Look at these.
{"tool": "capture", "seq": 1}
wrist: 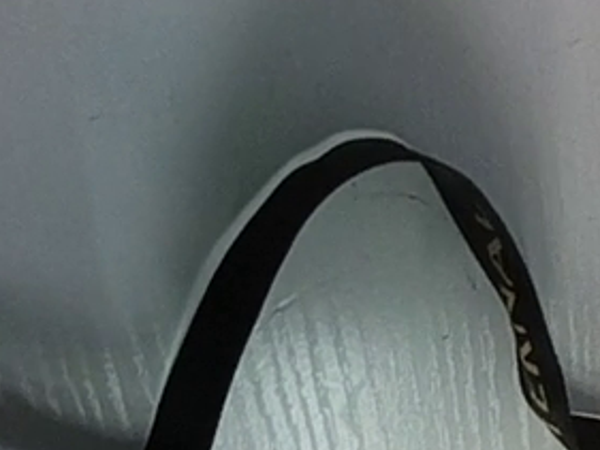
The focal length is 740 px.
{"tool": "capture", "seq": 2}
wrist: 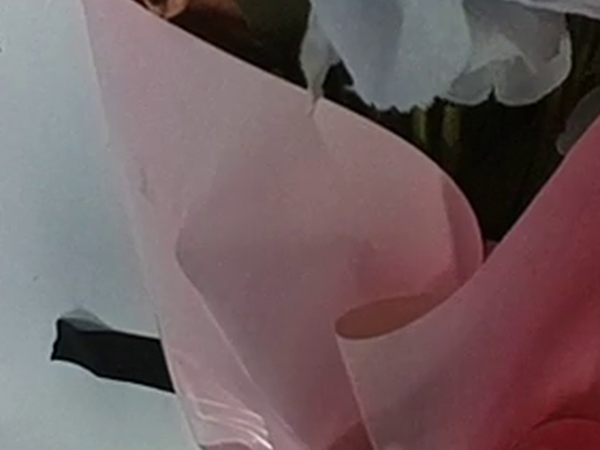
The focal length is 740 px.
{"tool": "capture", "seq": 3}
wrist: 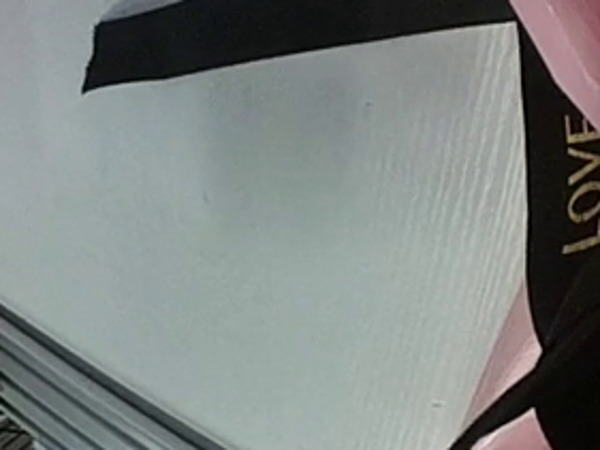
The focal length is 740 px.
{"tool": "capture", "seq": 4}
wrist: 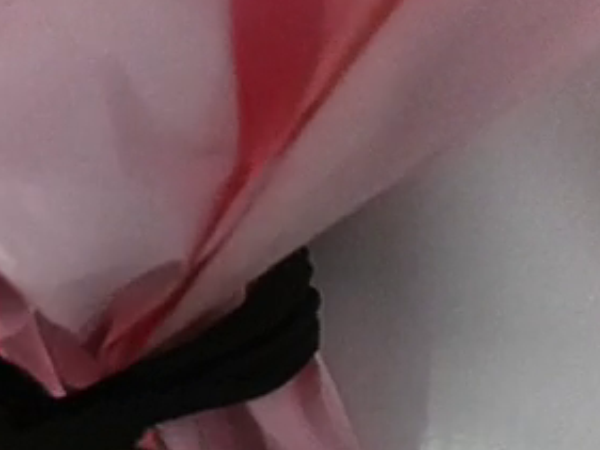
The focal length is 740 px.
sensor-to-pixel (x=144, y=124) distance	72 millimeters
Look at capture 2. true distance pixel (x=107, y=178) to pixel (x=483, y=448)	216 millimeters
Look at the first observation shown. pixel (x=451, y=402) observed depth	149 millimeters
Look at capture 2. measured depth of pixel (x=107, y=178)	290 millimeters
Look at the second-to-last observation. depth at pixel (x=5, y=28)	302 millimeters
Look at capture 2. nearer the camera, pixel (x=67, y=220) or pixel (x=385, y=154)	pixel (x=385, y=154)
